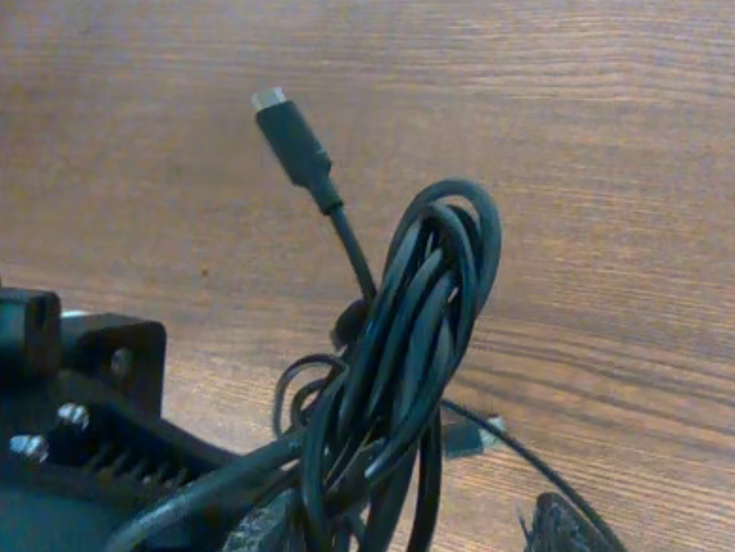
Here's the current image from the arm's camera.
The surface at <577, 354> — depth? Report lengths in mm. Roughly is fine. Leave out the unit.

263

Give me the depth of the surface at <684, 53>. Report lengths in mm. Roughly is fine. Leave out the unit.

301

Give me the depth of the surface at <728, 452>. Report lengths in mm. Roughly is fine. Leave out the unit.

226

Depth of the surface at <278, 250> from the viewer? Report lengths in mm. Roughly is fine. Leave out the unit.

346

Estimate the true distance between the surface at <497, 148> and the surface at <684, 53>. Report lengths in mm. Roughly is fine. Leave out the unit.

106

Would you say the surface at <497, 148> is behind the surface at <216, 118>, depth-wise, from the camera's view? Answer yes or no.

No

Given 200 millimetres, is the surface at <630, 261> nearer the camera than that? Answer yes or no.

No

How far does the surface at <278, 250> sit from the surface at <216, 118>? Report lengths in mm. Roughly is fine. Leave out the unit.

116

